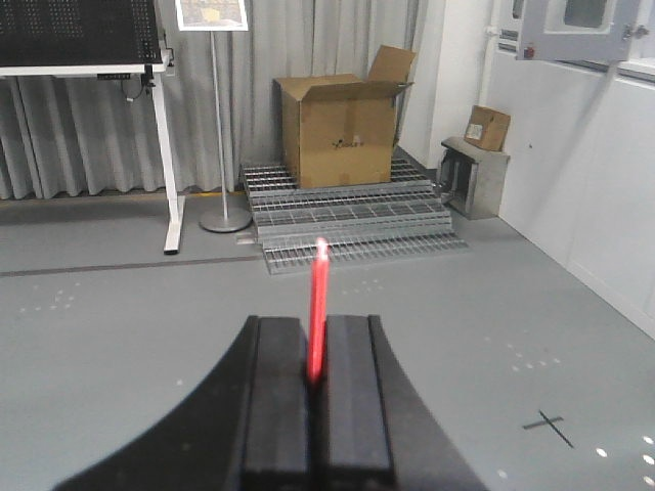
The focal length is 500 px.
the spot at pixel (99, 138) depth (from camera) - 108.2in
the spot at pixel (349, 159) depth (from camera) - 98.0in
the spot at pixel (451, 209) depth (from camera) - 112.2in
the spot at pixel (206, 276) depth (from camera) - 84.4in
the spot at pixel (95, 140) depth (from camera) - 108.0in
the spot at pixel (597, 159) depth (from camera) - 79.8in
